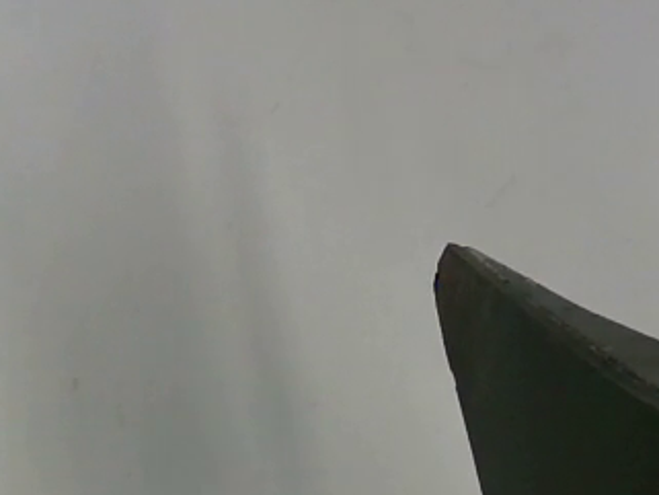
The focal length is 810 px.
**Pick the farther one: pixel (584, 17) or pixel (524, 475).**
pixel (584, 17)

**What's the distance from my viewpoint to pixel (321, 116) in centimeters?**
50.0 cm

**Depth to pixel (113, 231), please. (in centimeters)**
49.6 cm

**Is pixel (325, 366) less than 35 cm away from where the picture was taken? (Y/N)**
N

